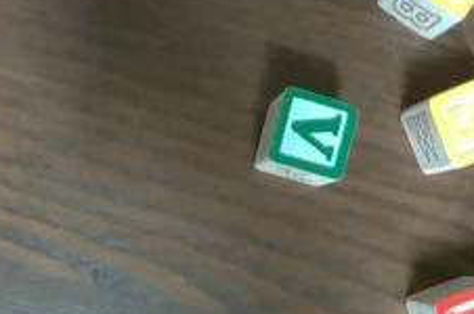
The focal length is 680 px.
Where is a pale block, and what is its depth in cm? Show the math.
Pixel: (309, 132)
Opposite edges: (295, 179), (320, 94)
Apparent size = sqrt((320 - 295)^2 + (179 - 94)^2) = 89 px
True size: about 3.4 cm
Depth = focal length * true size / apparent size = 680 * 3.4 / 89 = 26.0 cm
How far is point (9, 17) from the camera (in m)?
0.284
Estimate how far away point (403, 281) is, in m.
0.298
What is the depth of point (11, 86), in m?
0.285
